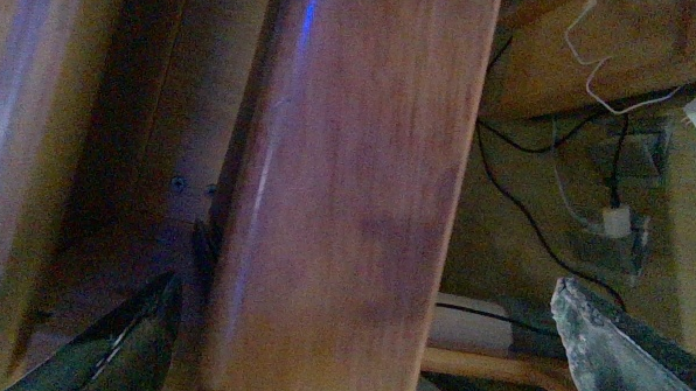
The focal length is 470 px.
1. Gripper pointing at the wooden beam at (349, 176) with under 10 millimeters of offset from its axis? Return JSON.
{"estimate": false}
